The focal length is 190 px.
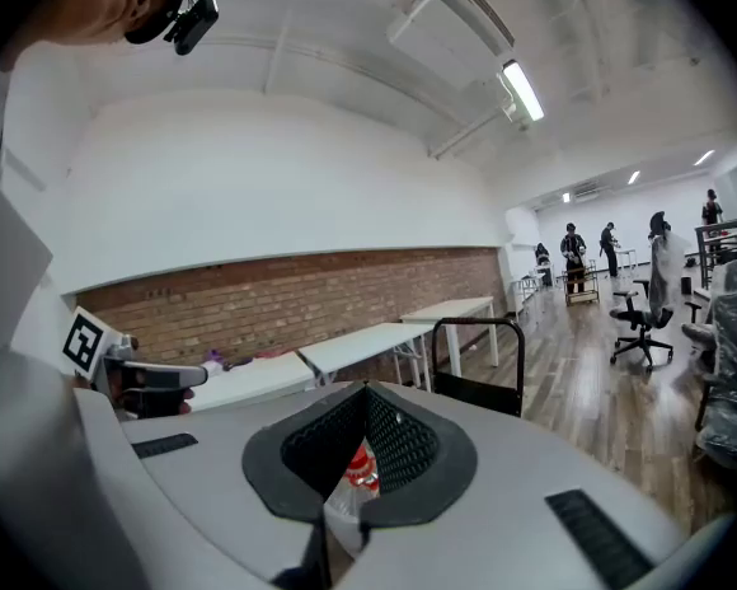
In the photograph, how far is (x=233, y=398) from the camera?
62.6cm

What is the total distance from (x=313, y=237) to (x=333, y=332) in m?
0.747

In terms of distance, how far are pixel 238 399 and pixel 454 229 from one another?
8.725 feet

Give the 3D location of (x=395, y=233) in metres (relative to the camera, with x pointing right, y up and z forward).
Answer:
(0.259, 0.582, 1.753)

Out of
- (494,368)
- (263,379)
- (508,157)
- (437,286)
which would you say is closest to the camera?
(263,379)

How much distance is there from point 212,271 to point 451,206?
2721 mm

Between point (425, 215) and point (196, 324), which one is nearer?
point (196, 324)

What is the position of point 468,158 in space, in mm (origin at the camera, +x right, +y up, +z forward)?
(1822, 2474, 2817)

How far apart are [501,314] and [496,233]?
4.946ft

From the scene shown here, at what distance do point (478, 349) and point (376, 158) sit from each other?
8.650 feet

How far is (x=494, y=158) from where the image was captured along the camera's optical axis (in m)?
2.894

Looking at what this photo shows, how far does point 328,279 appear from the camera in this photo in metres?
1.510

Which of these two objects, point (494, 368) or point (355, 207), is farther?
point (494, 368)

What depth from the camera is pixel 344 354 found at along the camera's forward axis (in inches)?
41.00

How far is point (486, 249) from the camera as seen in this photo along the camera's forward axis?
307.2 cm

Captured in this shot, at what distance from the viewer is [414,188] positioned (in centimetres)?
198.7

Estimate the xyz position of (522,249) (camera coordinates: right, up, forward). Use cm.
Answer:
(393.9, 113.3, 407.1)

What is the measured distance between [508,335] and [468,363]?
1030 mm

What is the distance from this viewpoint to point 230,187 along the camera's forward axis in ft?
3.382

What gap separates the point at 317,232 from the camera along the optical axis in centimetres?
134.8

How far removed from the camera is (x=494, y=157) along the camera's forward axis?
288.2 centimetres

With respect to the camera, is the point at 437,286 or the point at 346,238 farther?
the point at 437,286

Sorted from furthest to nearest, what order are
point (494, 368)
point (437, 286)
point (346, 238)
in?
point (437, 286), point (494, 368), point (346, 238)
